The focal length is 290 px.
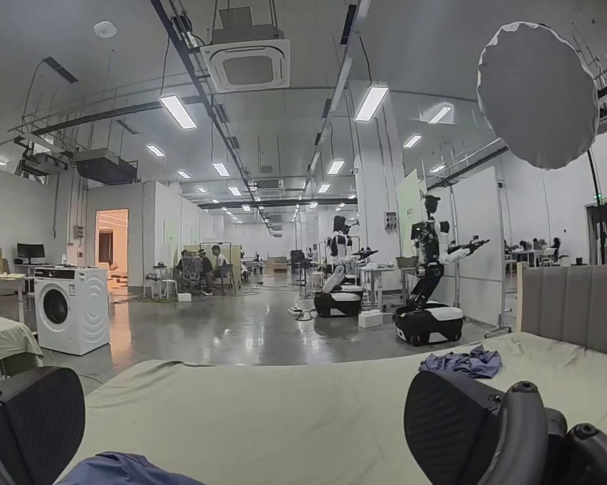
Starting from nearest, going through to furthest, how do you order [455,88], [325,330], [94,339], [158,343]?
1. [94,339]
2. [158,343]
3. [325,330]
4. [455,88]

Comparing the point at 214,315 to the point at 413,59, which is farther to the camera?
the point at 413,59

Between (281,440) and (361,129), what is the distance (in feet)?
23.77

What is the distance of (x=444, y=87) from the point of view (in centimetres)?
687.8

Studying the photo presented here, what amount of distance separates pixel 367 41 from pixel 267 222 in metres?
5.46

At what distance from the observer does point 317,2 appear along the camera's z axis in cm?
403.9

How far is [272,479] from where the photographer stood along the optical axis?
17.98 inches

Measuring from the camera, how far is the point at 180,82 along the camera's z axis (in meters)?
5.64

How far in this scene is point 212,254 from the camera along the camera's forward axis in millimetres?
7308

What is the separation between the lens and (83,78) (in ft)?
15.22

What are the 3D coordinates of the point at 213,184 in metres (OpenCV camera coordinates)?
(-2.739, -1.796, 8.415)

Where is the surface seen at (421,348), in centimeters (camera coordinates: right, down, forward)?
(120.3, 103.3, 262.2)

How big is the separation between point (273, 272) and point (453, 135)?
7330mm

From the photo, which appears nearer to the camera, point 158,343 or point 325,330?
point 158,343

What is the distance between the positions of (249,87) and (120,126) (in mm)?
5505

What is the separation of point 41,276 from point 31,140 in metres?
4.68

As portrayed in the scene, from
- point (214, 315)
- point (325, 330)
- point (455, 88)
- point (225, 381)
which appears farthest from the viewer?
point (455, 88)

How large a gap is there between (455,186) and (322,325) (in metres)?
2.64

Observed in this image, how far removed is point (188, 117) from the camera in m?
4.44

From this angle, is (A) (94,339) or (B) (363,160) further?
(B) (363,160)

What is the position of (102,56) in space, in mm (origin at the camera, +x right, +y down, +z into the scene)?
(-4099, -4045, 4205)

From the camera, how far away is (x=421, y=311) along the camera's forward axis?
108.15 inches

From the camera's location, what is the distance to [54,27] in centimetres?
286.4
